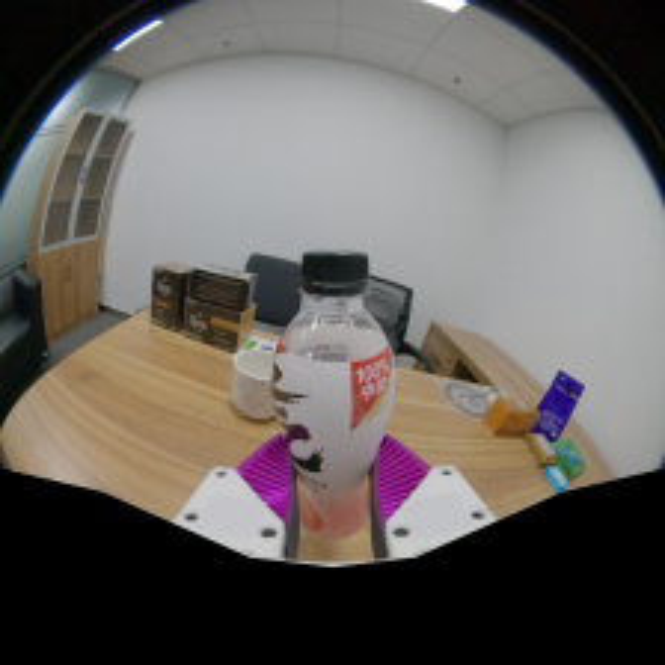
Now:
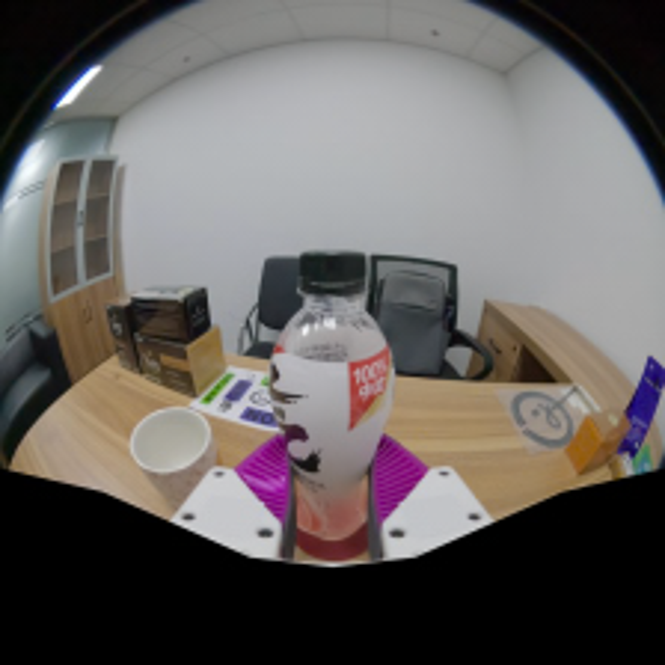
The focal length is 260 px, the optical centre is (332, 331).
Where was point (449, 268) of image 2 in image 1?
[406, 290]
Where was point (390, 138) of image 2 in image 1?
[382, 170]
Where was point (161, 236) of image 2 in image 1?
[154, 210]
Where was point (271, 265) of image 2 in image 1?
[255, 262]
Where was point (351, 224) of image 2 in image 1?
[331, 238]
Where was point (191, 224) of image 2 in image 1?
[186, 206]
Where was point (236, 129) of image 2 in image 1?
[249, 127]
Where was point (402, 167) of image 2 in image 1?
[385, 198]
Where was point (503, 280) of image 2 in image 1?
[450, 308]
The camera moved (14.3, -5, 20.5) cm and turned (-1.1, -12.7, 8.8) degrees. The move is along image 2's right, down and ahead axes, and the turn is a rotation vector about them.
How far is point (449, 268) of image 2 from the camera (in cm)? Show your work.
Match in image 1: (406, 290)
Lens distortion: too large to triangulate
Depth ≈ 109.8 cm
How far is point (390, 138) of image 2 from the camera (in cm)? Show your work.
Match in image 1: (382, 170)
Lens distortion: too large to triangulate
Depth ≈ 116.3 cm
